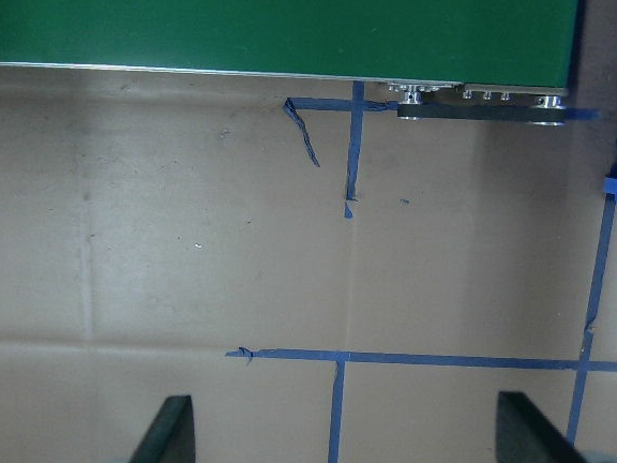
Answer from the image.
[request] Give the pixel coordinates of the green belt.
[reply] 260,17
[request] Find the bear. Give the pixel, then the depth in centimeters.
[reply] Not in view
